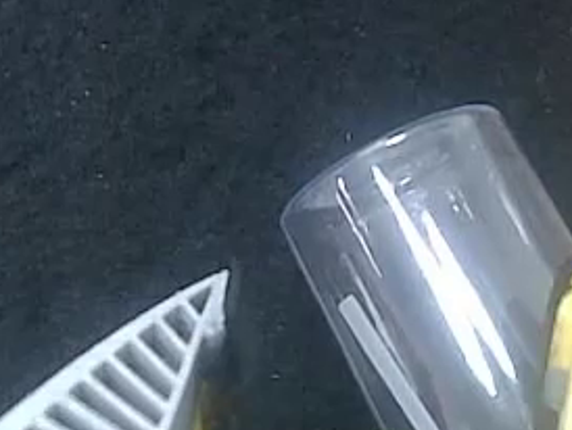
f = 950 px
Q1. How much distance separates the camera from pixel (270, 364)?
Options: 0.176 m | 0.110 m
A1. 0.176 m

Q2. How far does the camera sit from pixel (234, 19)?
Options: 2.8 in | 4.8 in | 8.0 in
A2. 8.0 in

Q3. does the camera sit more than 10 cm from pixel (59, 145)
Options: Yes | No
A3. Yes

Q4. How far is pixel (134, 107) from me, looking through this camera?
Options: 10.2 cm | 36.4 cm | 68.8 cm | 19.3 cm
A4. 19.3 cm

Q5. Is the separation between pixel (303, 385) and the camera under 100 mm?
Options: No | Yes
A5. No

